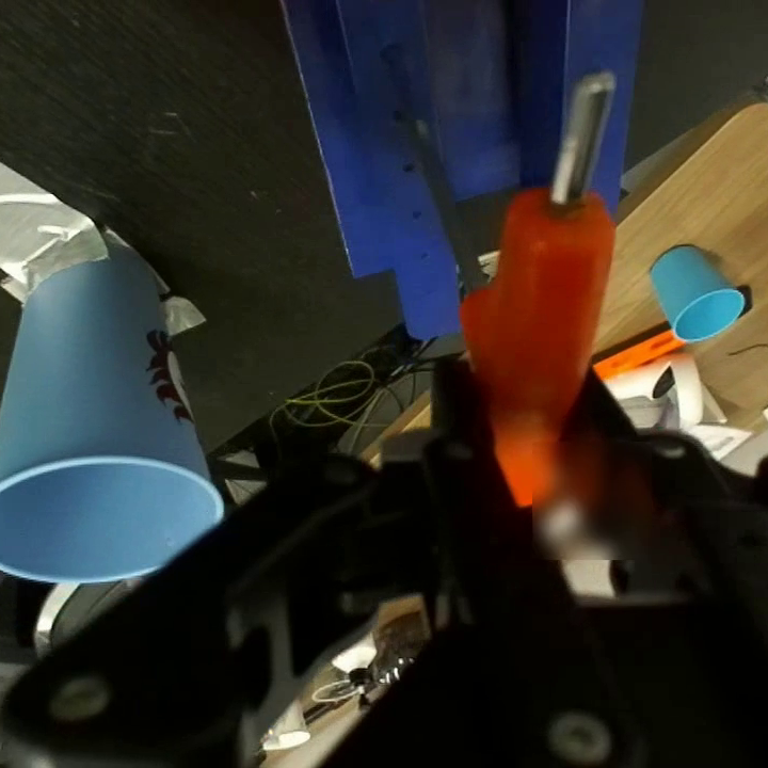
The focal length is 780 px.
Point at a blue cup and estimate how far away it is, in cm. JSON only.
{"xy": [99, 499], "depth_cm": 33.9}
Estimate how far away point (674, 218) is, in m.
0.823
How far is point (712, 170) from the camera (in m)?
0.782
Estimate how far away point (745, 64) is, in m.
0.379
